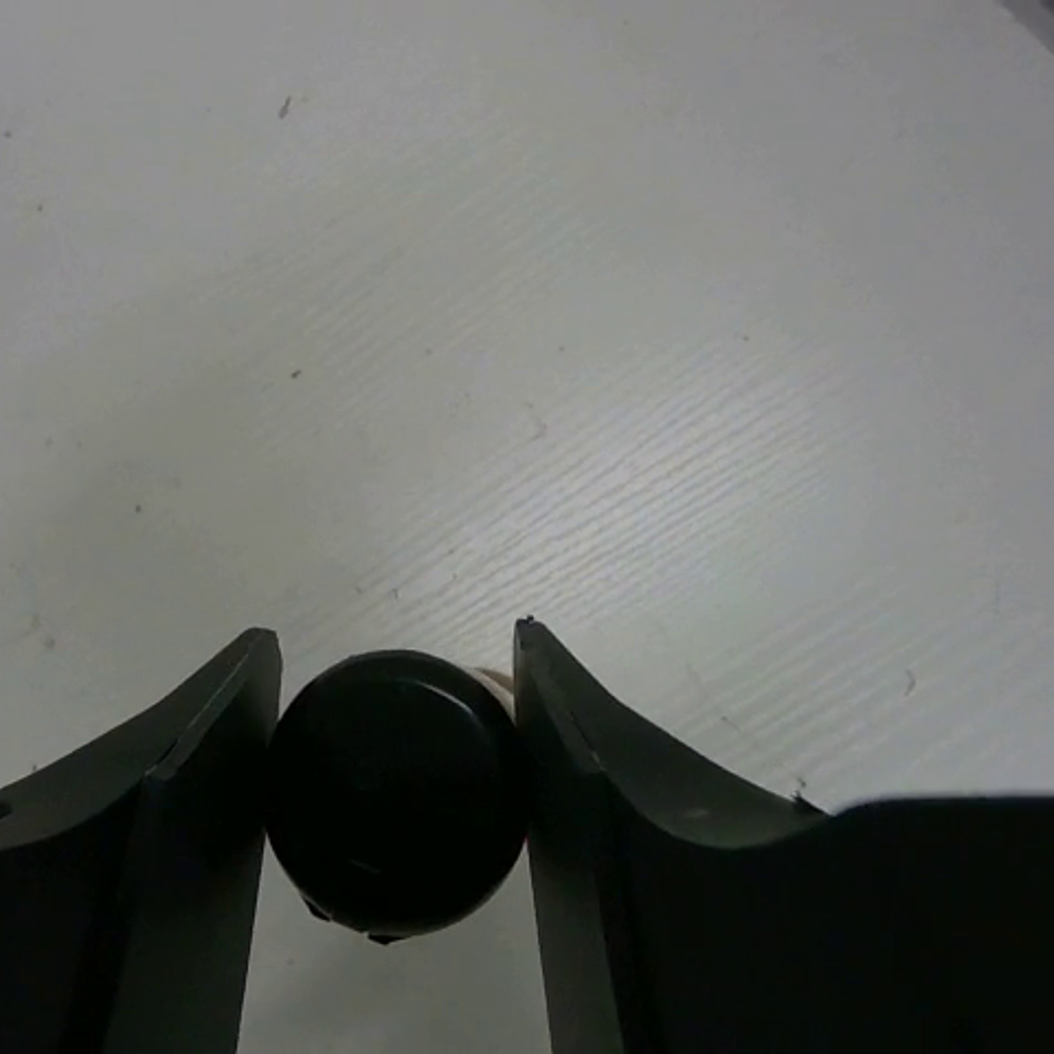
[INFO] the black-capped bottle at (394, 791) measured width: 1.4 in
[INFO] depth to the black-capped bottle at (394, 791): 4.5 in
